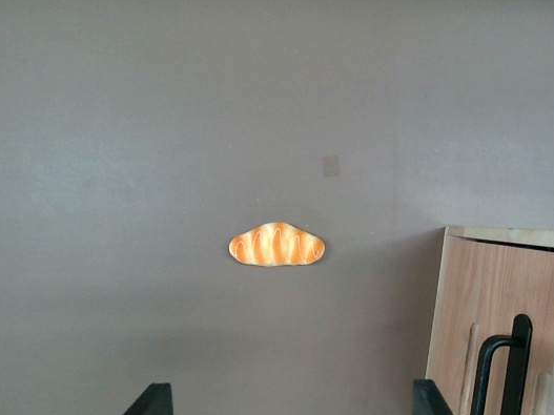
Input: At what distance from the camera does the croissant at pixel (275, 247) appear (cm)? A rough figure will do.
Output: around 57 cm
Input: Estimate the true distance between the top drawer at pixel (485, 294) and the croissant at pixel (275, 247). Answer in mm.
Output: around 279 mm
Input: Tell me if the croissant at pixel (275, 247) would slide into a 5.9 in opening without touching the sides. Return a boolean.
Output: true
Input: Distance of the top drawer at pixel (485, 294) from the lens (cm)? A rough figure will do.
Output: around 44 cm
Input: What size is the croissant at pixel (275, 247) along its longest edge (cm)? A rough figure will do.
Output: around 14 cm
